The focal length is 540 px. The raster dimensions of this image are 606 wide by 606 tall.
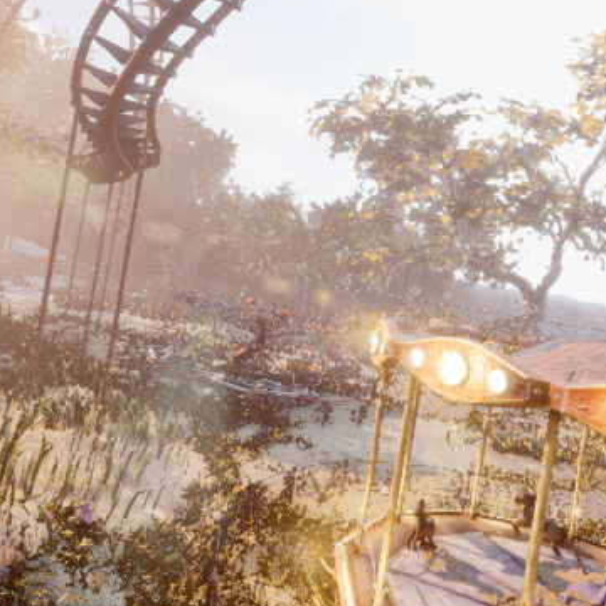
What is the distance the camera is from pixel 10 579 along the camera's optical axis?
7488 millimetres

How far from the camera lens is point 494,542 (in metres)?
11.2

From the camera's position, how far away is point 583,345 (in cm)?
786

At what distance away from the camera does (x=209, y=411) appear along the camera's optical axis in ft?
69.0

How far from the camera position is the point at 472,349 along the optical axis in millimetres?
6124

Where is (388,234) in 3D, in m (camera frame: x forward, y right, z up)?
(78.67, 11.47, 9.98)

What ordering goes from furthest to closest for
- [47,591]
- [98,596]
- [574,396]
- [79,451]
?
[79,451] → [98,596] → [47,591] → [574,396]

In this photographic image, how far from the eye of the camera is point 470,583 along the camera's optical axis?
944 cm

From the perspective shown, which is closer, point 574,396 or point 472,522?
point 574,396

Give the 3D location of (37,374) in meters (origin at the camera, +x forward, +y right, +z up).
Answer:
(22.32, -11.61, -3.10)

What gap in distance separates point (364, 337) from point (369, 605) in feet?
175

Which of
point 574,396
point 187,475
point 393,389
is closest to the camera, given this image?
point 574,396

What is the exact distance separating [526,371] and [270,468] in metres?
11.8

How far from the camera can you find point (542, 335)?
56.4 metres

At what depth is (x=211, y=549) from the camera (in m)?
11.2

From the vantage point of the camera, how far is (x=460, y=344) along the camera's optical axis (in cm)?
627

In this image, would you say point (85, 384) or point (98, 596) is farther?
point (85, 384)

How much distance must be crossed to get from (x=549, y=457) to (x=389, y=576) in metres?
4.41

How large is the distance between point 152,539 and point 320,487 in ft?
20.8

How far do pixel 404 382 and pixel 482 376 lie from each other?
35.7 metres

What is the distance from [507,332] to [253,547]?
155 feet

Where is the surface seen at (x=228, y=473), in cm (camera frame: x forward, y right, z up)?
(1450, -209, -448)

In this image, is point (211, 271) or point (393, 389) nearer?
point (393, 389)
